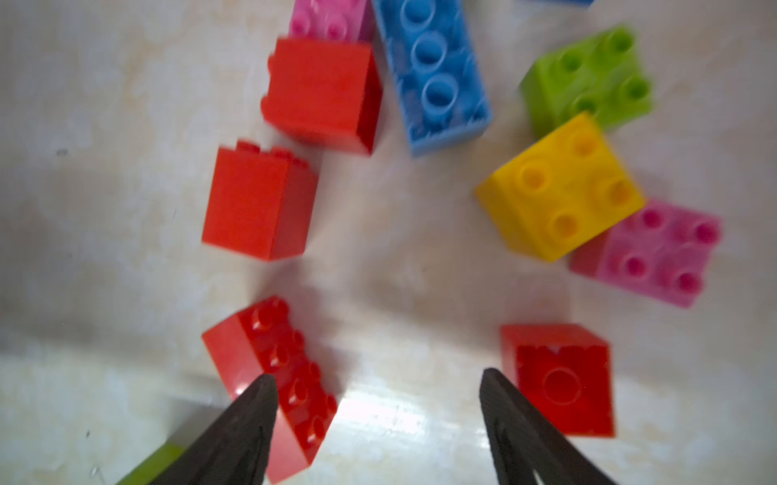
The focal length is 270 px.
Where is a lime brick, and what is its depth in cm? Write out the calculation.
Location: (592, 78)
Edges: (572, 44), (598, 122)
Size in pixels = sqrt((598 - 572)^2 + (122 - 44)^2) = 82 px
Actual size: about 2.8 cm
Depth = focal length * actual size / size in pixels = 270 * 2.8 / 82 = 9.2 cm
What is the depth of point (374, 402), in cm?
13.4
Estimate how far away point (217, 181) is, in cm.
11.3
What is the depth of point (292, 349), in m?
0.128
